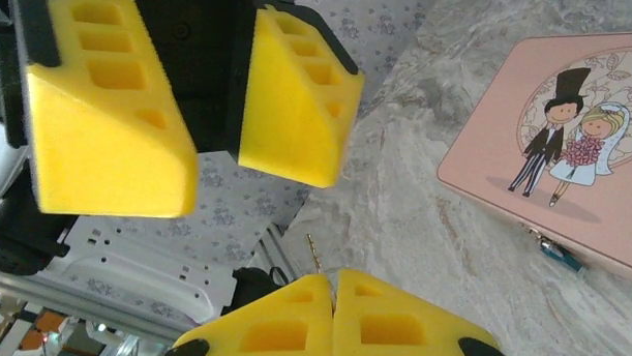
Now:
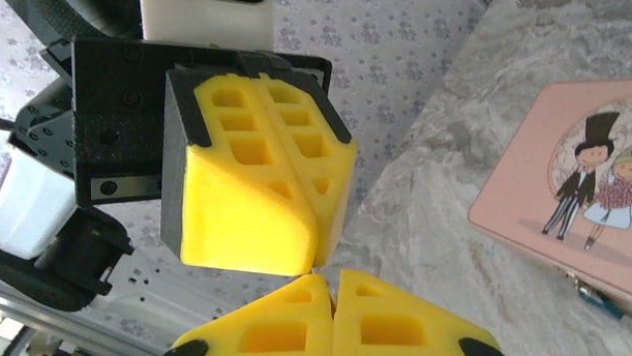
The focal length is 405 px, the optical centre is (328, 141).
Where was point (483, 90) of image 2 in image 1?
[456, 46]
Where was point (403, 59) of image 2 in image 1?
[376, 12]
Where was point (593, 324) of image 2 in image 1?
[551, 276]
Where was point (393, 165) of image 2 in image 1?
[364, 121]
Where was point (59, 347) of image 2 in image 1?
[24, 307]
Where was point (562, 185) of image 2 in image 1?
[530, 142]
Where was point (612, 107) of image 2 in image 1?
[584, 63]
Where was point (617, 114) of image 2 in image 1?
[588, 70]
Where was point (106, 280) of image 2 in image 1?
[63, 242]
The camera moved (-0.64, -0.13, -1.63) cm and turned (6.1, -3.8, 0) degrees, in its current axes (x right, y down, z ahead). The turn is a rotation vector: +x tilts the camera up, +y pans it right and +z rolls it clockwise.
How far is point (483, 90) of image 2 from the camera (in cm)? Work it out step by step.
Match in image 1: (456, 46)
Lens distortion: small
Without the rotation = (456, 46) rotated by (-6.1, 3.8, 0) degrees = (483, 89)
Parallax in y = 89 - 90 = -1 px, too small to triangulate
Depth by eye ≈ 68.3 cm
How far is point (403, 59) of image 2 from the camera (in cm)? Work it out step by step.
Match in image 1: (376, 12)
Lens distortion: small
Without the rotation = (376, 12) rotated by (-6.1, 3.8, 0) degrees = (402, 57)
Parallax in y = 57 - 59 = -2 px, too small to triangulate
Depth by eye ≈ 88.0 cm
